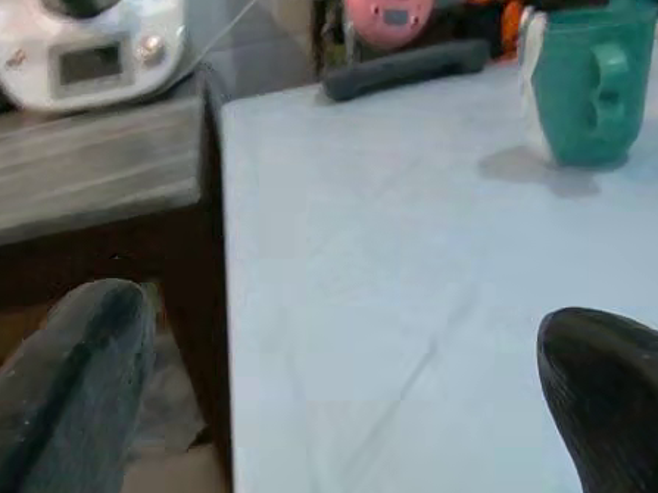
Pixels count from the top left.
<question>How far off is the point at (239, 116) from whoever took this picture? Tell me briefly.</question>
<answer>Estimated at 692 millimeters.</answer>
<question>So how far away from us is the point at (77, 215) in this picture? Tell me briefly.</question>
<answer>Maybe 471 millimeters.</answer>
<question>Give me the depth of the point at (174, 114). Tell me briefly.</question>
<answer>Somewhere near 730 millimeters.</answer>
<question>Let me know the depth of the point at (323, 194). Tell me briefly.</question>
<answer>About 426 millimeters from the camera.</answer>
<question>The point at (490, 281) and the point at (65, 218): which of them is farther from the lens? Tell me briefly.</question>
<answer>The point at (65, 218).</answer>
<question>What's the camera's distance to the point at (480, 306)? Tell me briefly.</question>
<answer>About 270 millimeters.</answer>
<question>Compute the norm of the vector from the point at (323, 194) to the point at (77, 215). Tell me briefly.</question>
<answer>Looks like 200 millimeters.</answer>
